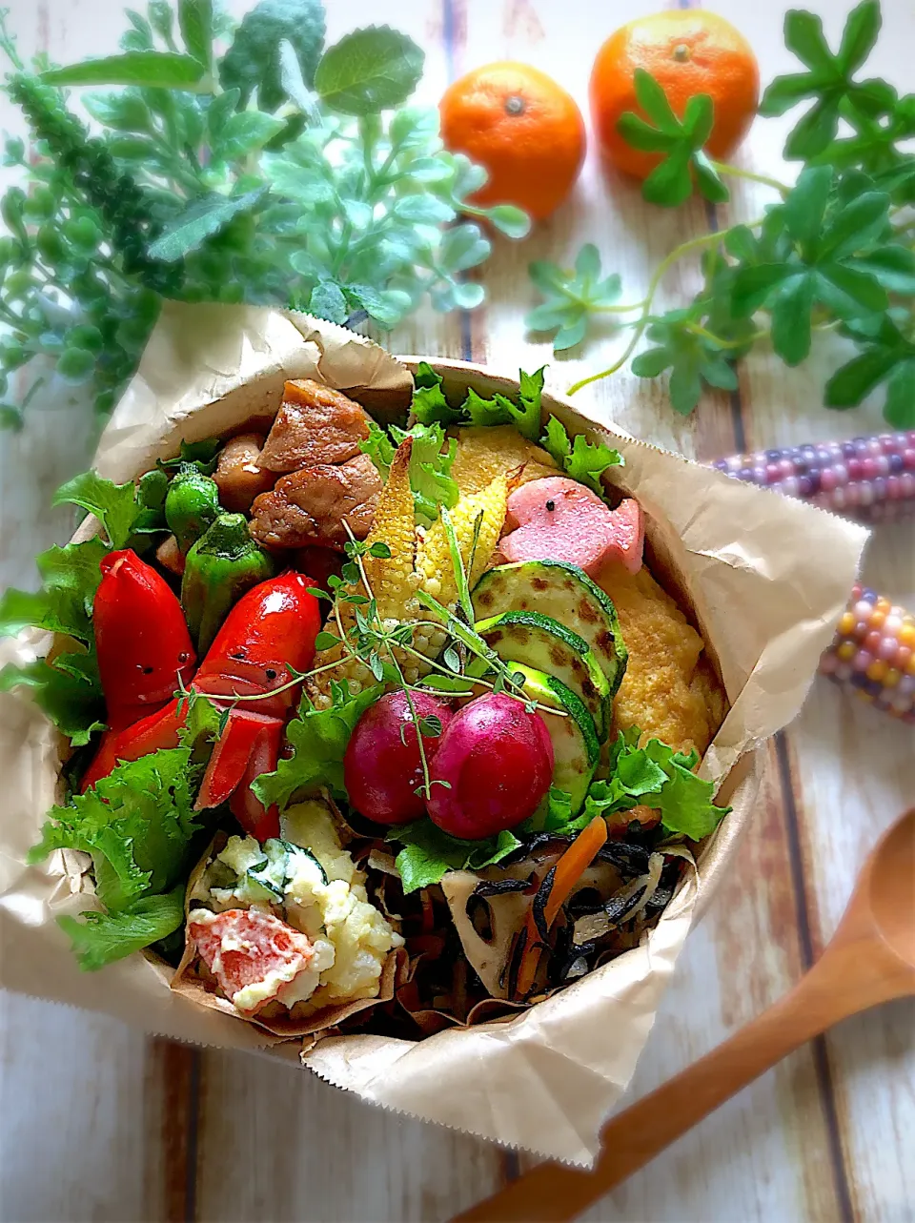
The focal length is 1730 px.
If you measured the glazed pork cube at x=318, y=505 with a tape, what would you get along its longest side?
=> Around 4.0 cm.
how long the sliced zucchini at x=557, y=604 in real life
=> Around 4.4 cm.
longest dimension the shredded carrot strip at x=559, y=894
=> Around 5.0 cm.
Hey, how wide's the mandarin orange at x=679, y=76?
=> Around 5.9 cm.
